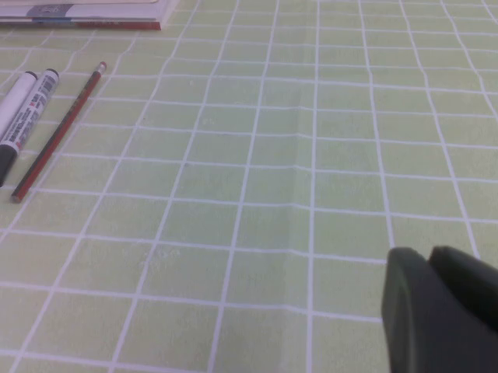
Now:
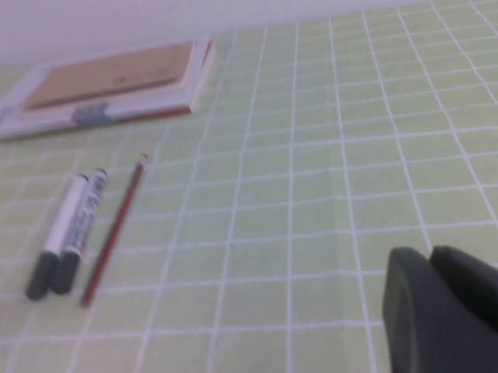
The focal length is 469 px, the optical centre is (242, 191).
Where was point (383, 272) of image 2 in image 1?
[336, 211]
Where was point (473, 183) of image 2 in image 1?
[438, 140]
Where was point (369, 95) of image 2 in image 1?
[350, 42]
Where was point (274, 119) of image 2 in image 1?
[248, 50]
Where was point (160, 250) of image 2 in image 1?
[108, 160]
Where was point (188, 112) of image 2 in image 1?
[158, 28]
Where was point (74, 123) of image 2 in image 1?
[30, 20]
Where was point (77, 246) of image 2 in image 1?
[15, 142]
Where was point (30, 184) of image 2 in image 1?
out of view
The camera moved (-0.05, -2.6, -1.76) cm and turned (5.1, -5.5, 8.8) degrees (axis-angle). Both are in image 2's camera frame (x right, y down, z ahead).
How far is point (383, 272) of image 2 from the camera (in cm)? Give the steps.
In image 1: (336, 211)
Lens distortion: small
Corrected for the turn = (336, 211) rotated by (-5.1, 5.5, -8.8) degrees = (390, 235)
Disparity in y = 235 - 272 = -37 px
Pixels from centre = 235 - 191 = 44 px
Depth = (focal length * move down - pixels from centre * move ahead) / disparity = (469 * (-2.6) - 44 * (-1.76)) / (-37) = (-1219.4 - (-77.44)) / (-37) = -1141.96 / (-37) = 30.9 cm
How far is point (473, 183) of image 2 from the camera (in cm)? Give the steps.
In image 1: (438, 140)
Lens distortion: small
Corrected for the turn = (438, 140) rotated by (-5.1, 5.5, -8.8) degrees = (484, 147)
Disparity in y = 147 - 183 = -36 px
Pixels from centre = 147 - 191 = -44 px
Depth = (focal length * move down - pixels from centre * move ahead) / disparity = (469 * (-2.6) - (-44) * (-1.76)) / (-36) = (-1219.4 - 77.44) / (-36) = -1296.84 / (-36) = 36.0 cm
